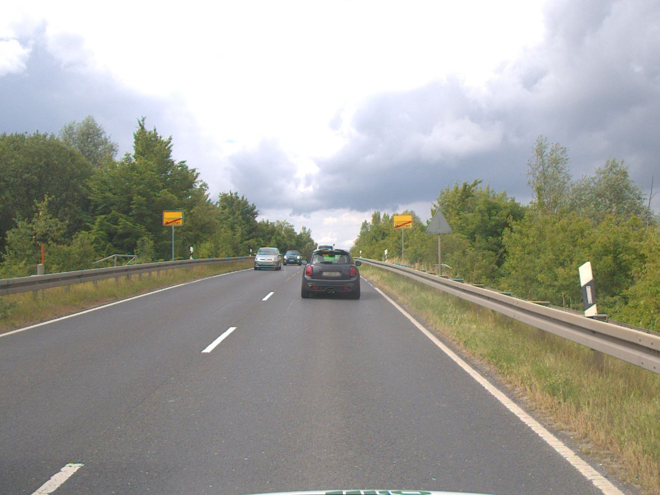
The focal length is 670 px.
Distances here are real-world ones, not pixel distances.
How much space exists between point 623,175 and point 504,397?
27.4 metres

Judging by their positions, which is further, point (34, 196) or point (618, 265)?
point (34, 196)

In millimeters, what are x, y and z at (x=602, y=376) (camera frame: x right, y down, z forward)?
(2785, 1258, 6756)

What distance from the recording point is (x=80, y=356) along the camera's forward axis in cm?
917

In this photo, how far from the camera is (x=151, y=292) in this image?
2053 centimetres

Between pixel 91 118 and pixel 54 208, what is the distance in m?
18.1

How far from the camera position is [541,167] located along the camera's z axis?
3550 centimetres

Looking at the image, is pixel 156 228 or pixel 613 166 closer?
pixel 613 166

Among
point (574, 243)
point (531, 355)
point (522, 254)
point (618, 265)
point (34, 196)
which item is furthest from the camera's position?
point (34, 196)

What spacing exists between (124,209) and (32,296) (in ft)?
84.8

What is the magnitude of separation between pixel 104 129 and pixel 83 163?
11.8m

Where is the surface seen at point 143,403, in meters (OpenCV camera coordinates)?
(-1.81, 1.44, 6.51)

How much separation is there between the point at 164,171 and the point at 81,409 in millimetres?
34711

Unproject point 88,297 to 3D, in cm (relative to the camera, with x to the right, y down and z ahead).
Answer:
(-602, 118, 1672)

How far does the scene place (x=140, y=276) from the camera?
24.1 meters

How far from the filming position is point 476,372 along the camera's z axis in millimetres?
8157

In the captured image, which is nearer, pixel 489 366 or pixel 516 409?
pixel 516 409

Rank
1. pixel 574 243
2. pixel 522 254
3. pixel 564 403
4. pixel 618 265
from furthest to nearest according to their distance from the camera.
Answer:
1. pixel 522 254
2. pixel 574 243
3. pixel 618 265
4. pixel 564 403

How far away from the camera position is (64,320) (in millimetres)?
13280

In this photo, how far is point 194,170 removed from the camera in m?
44.7

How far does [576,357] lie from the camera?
8013 mm

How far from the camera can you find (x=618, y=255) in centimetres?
1314

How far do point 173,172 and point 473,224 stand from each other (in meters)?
19.0
